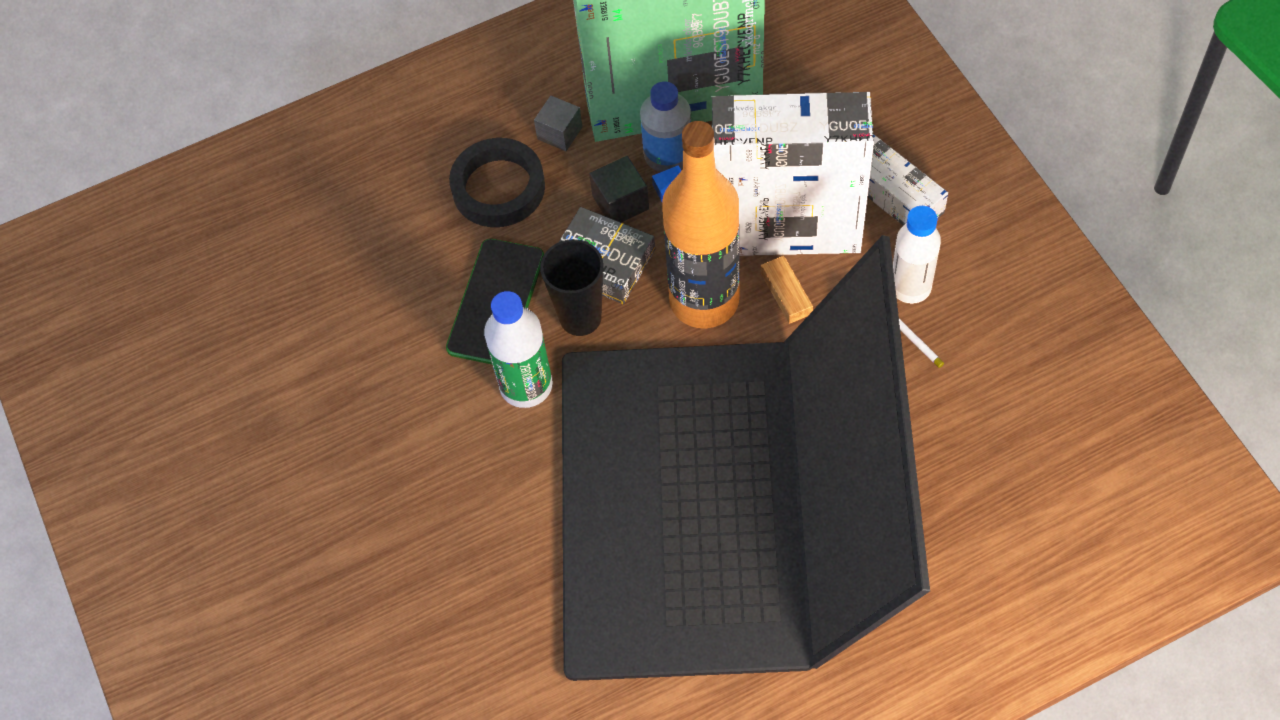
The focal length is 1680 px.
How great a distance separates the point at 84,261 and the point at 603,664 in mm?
763

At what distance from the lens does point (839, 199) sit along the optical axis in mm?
1746

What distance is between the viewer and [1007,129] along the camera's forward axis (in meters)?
3.04

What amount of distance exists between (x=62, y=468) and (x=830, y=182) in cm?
85.6

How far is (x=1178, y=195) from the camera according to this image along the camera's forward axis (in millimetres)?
2956

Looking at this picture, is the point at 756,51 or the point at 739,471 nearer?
the point at 739,471

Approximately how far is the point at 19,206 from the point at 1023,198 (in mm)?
1983

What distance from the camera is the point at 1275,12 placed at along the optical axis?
2.56m

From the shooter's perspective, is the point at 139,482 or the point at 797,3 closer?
the point at 139,482

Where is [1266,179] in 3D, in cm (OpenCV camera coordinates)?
(110.5, -31.8, 296.2)

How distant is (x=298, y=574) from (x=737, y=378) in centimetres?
49.3

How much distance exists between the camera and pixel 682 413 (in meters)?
1.74

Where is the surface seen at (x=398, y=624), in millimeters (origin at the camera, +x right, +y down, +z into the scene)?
(-239, 262, 1664)

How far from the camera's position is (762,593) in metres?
1.65

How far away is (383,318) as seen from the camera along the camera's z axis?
1.83 m

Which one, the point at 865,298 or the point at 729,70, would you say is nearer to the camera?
the point at 865,298

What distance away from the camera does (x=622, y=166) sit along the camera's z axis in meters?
1.85

